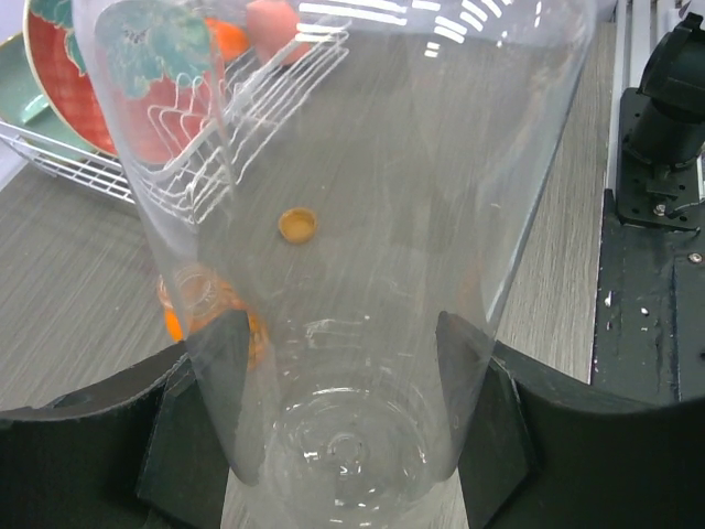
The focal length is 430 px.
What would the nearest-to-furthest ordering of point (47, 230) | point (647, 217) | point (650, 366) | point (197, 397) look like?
point (197, 397) → point (650, 366) → point (647, 217) → point (47, 230)

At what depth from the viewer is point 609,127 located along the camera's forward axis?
0.486 meters

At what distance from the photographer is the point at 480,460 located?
0.101 m

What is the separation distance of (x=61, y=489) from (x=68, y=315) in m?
0.453

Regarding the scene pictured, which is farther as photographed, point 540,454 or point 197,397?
point 197,397

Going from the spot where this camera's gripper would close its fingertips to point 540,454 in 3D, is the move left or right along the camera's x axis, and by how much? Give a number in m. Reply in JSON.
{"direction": "right", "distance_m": 0.034}

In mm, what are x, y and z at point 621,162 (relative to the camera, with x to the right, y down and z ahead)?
(278, -108, 445)

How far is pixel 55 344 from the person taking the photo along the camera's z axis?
1.366 ft

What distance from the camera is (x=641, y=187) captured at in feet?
1.394

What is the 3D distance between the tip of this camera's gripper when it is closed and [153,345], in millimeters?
319

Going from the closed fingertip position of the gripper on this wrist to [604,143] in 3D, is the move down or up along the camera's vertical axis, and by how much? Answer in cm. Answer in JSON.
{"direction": "up", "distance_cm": 15.4}

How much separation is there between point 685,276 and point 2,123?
0.681 meters

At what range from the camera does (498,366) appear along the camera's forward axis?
0.306ft

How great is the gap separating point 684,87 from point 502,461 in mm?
403

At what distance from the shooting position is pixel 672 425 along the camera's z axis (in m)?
0.044

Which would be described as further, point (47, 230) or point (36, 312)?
point (47, 230)

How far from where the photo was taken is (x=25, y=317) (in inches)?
17.22

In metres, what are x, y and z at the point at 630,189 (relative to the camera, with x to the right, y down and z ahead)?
(0.276, -0.078, 0.426)

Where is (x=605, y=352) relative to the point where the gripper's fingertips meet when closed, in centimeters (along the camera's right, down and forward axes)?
(20.9, 5.1, 20.1)

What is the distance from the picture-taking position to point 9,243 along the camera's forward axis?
498mm

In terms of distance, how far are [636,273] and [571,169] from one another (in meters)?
0.135

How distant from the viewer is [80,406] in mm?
69

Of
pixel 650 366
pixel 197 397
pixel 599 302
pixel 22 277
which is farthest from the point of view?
pixel 22 277

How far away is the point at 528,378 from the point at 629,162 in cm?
45.5

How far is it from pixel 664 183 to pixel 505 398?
45.1 centimetres

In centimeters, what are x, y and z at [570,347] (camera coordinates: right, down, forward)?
(18.0, 6.7, 35.6)
